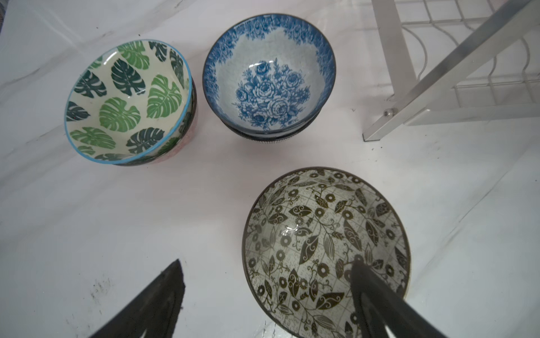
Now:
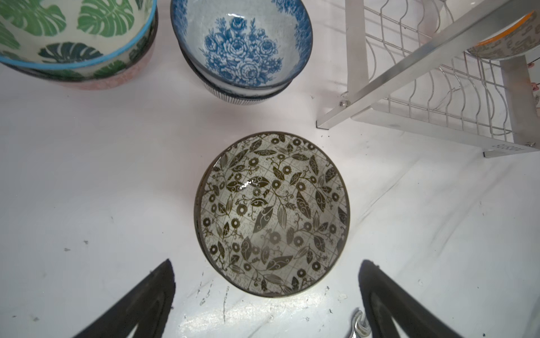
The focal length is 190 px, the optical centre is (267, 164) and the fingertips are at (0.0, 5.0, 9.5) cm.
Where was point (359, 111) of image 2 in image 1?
[412, 115]
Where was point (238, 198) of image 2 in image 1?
[281, 229]
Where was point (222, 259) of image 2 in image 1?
[269, 299]
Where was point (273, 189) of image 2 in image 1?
[317, 217]
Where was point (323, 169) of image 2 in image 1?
[373, 203]
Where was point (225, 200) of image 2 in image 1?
[268, 234]
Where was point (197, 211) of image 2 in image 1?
[243, 252]
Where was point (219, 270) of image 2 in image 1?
[268, 313]
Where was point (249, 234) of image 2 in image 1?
[295, 266]
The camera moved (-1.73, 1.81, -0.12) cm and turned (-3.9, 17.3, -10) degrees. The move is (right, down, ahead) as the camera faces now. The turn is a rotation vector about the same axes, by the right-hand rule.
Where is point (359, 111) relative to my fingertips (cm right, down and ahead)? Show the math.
Same point in image 1: (412, 115)
Lens distortion: small
With the camera's turn undone = (412, 115) rotated by (3.9, -17.3, 10) degrees = (344, 128)
Shift in y = 128 − 111 = 17 px
Pixels from centre = 128 − 164 = -36 px
Depth = (focal length × move down − pixels from centre × move ahead) ÷ shift = (190 × 1.81 − (-36) × (-0.12)) ÷ 17 = (343.9 − 4.32) ÷ 17 = 339.58 ÷ 17 = 20.0 cm
Right of the camera ≈ 9.7 cm
Down from the camera ≈ -5.2 cm
Offset = (right, down, depth) − fingertips = (9.7, -5.2, 20.0) − (0.0, 5.0, 9.5) = (9.7, -10.2, 10.5) cm
Between the fingers? no
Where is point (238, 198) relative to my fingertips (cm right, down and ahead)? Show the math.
Same point in image 1: (281, 229)
Lens distortion: small, but non-square pixels can throw off triangulation
Estimated depth ≈ 18.2 cm
Right of the camera ≈ -2.8 cm
Down from the camera ≈ 3.0 cm
Offset = (right, down, depth) − fingertips = (-2.8, 3.0, 18.2) − (0.0, 5.0, 9.5) = (-2.8, -2.0, 8.7) cm
Between the fingers? no
